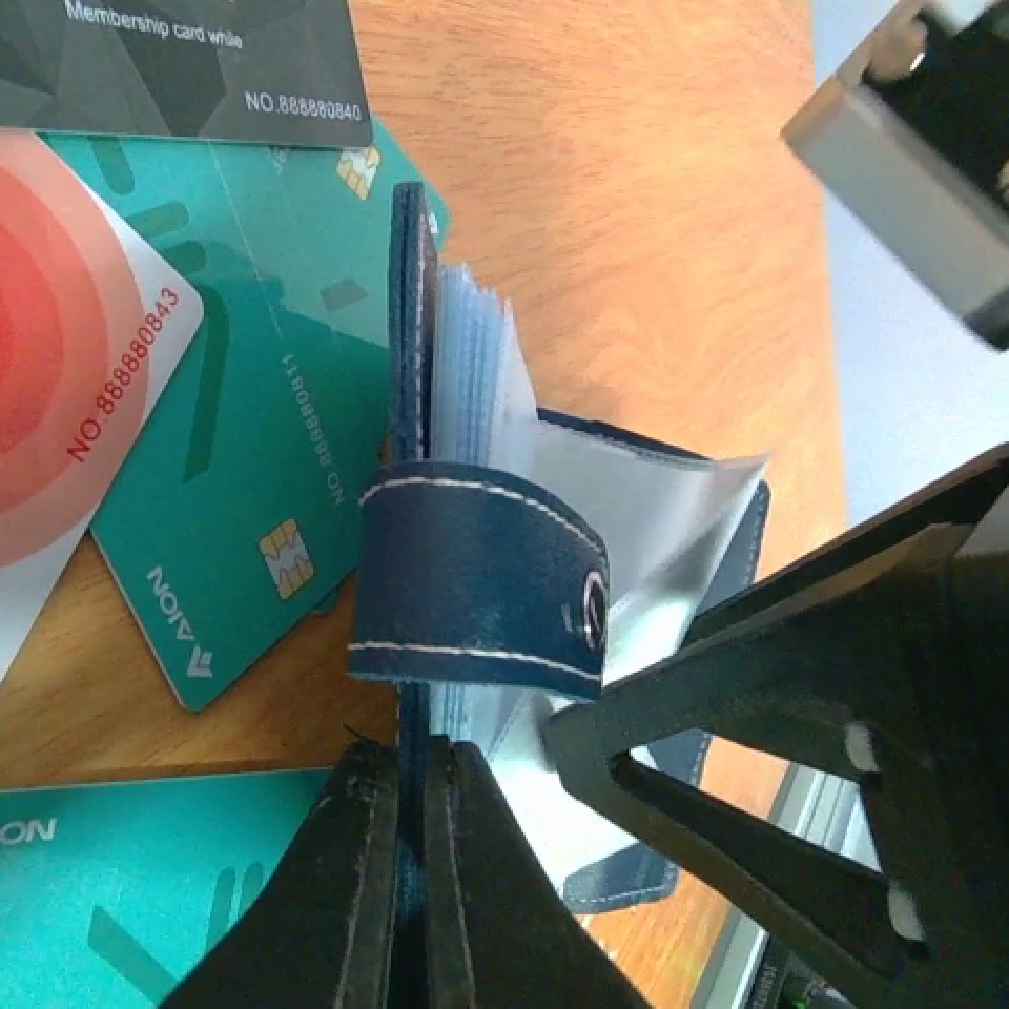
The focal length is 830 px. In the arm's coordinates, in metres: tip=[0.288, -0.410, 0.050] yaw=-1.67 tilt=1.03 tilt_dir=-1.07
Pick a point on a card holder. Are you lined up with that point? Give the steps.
Card holder: pixel (484, 587)
Spot straight below the gripper: (199, 741)
Offset right in the image ≈ -0.009 m (measured in the arm's xy plane; from this camera angle, the point appears right of the landing spot)
Offset up in the image ≈ 0.024 m
Image right, in the arm's axes = (cos(yaw), sin(yaw)) = (cos(-1.67), sin(-1.67)) = (-0.099, -0.995)
Image up, in the arm's axes = (-sin(yaw), cos(yaw)) = (0.995, -0.099)
Move = offset right * image right + offset up * image up = -0.009 * (-0.099, -0.995) + 0.024 * (0.995, -0.099) = (0.025, 0.007) m
Target = tip + move = (0.288, -0.410) + (0.025, 0.007) = (0.313, -0.403) m
Length of the move = sqrt(0.025^2 + 0.007^2) = 0.026 m
Lined up (within 0.02 m)? 0.026 >= 0.02, so no
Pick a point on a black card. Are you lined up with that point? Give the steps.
Black card: pixel (265, 72)
Spot straight below the gripper: (199, 741)
Offset right in the image ≈ 0.006 m
Offset up in the image ≈ 0.100 m
Image right, in the arm's axes = (cos(yaw), sin(yaw)) = (cos(-1.67), sin(-1.67)) = (-0.099, -0.995)
Image up, in the arm's axes = (-sin(yaw), cos(yaw)) = (0.995, -0.099)
Move = offset right * image right + offset up * image up = 0.006 * (-0.099, -0.995) + 0.100 * (0.995, -0.099) = (0.099, -0.016) m
Target = tip + move = (0.288, -0.410) + (0.099, -0.016) = (0.387, -0.426) m
Length of the move = sqrt(0.099^2 + (-0.016)^2) = 0.100 m
Lined up (within 0.02 m)? 0.100 >= 0.02, so no
